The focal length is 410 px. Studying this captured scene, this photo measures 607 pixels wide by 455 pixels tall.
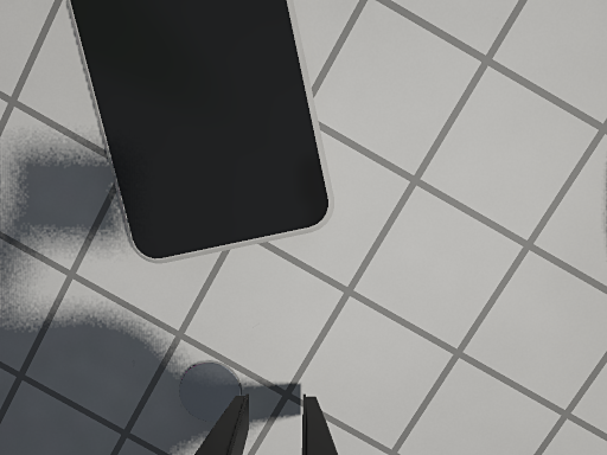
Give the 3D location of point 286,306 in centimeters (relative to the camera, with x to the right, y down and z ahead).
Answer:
(-0.6, 2.8, 14.3)

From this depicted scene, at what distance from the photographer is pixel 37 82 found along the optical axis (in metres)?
0.137

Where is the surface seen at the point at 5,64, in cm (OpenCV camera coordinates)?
(-10.1, -5.5, 13.7)

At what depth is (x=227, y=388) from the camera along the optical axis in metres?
0.145

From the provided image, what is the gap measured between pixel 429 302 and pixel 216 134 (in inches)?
3.58

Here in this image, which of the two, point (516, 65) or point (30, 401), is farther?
point (30, 401)

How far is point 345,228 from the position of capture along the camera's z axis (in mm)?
139

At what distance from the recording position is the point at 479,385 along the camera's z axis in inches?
5.62

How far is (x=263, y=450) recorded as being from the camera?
0.149 m

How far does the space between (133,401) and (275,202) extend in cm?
9.2

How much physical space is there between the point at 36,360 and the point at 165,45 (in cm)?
12.1

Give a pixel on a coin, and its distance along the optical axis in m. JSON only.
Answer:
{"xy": [209, 389], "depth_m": 0.145}

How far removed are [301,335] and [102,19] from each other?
4.78 inches

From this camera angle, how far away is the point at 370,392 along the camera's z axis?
145 mm

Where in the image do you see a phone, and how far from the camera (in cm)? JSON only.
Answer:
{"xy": [205, 122], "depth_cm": 12.8}

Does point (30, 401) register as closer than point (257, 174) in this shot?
No

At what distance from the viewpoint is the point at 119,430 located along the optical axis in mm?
151

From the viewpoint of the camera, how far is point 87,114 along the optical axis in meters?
0.138
